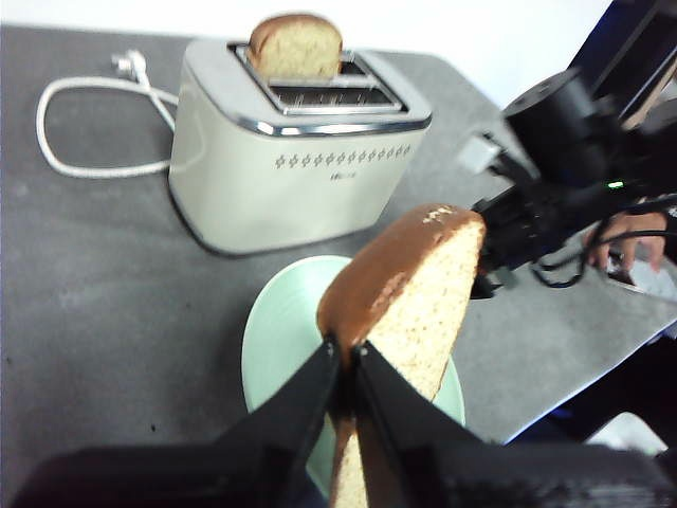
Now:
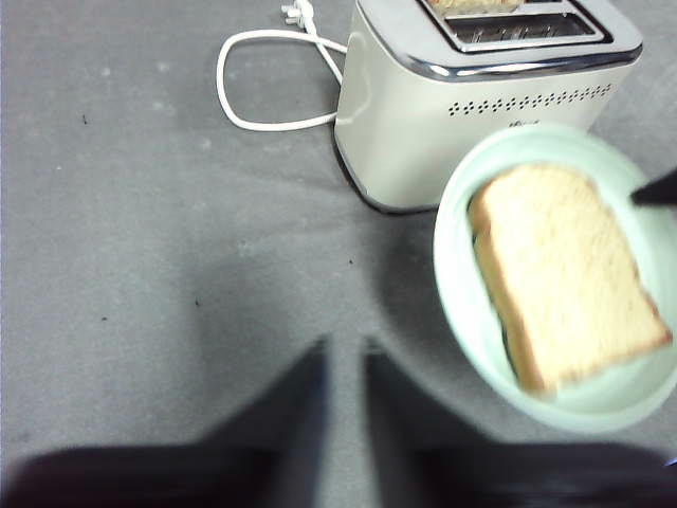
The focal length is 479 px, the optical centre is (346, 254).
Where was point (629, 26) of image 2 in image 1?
[421, 100]
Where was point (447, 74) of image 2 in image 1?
[272, 132]
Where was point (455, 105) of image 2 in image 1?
[281, 159]
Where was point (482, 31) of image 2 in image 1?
[303, 96]
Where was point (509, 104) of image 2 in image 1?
[328, 159]
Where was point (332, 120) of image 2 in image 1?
[166, 167]
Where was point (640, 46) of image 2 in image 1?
[430, 116]
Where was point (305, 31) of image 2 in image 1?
[136, 82]
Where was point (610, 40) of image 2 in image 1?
[407, 111]
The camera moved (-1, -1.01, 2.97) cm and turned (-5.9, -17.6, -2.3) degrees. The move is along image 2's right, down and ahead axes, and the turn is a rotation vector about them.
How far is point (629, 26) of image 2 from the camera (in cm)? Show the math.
In image 1: (421, 100)
Lens distortion: small
Without the rotation = (421, 100) rotated by (5.9, 17.6, 2.3) degrees = (601, 30)
Shift in x = 601 − 629 = -28 px
Pixels from centre = 601 − 346 = 255 px
Depth = (focal length × move right − pixels from centre × move ahead) ÷ shift = (479 × (-1) − 255 × 2.97) ÷ (-28) = (-479 − 757.35) ÷ (-28) = -1236.35 ÷ (-28) = 44.2 cm
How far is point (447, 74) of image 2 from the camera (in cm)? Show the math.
In image 1: (272, 132)
Lens distortion: small
Without the rotation = (272, 132) rotated by (5.9, 17.6, 2.3) degrees = (427, 77)
Shift in x = 427 − 447 = -20 px
Pixels from centre = 427 − 346 = 81 px
Depth = (focal length × move right − pixels from centre × move ahead) ÷ shift = (479 × (-1) − 81 × 2.97) ÷ (-20) = (-479 − 240.57) ÷ (-20) = -719.57 ÷ (-20) = 36.0 cm
